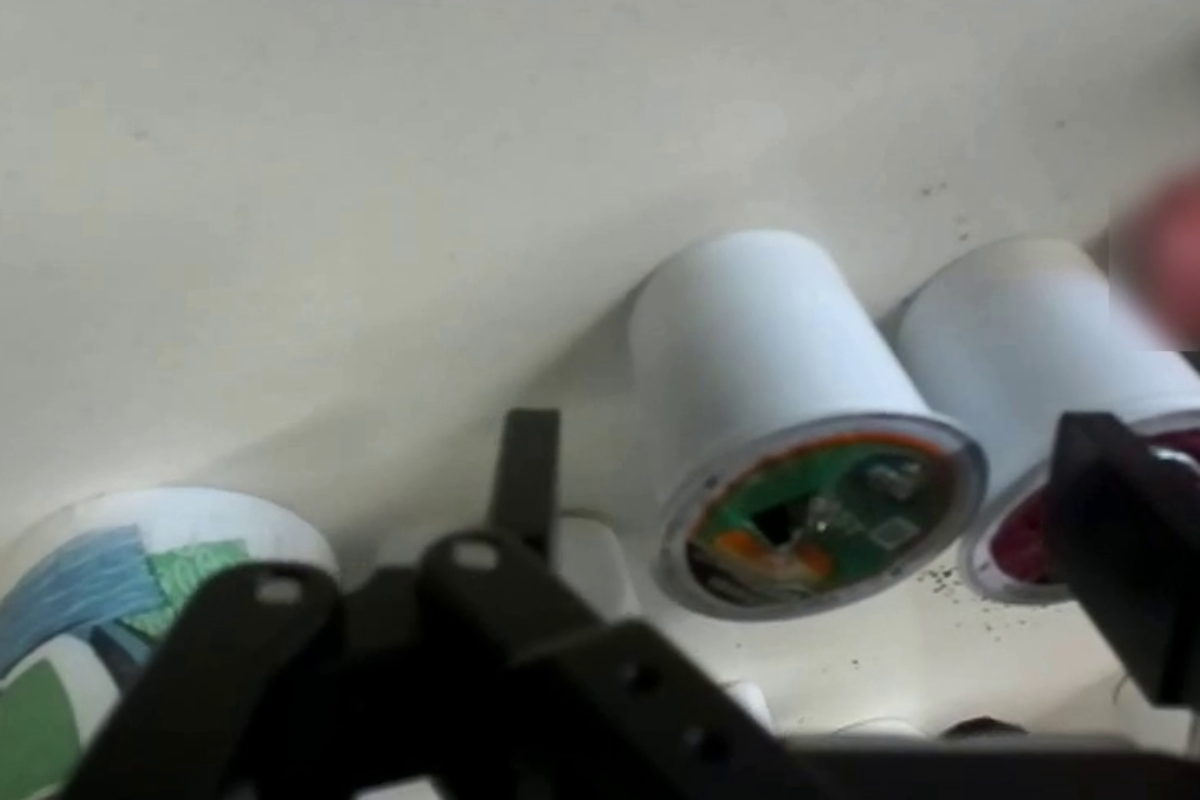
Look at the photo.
### Camera distance of the central small white container at 815,478?
1) 158 millimetres
2) 311 millimetres
3) 612 millimetres
4) 1203 millimetres
1

### I need the width of the central small white container at 815,478.
1) 20 millimetres
2) 39 millimetres
2

### Can u tell how long the central small white container at 815,478 is
1) 58 millimetres
2) 151 millimetres
3) 94 millimetres
1

